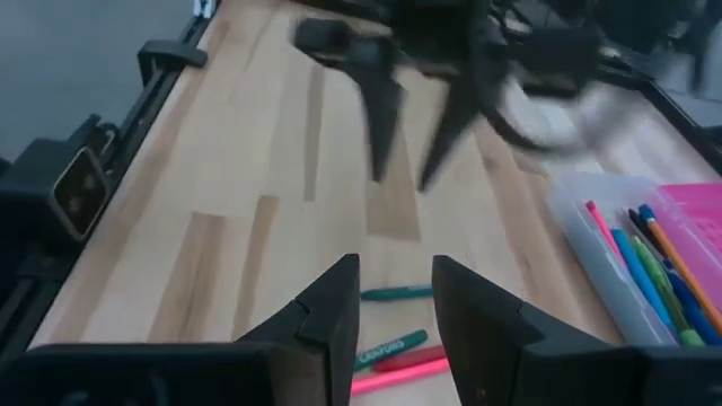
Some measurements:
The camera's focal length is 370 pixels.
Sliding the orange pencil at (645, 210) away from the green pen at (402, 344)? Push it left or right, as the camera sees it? Right.
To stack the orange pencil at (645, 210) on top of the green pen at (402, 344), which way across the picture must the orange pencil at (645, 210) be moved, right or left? Left.
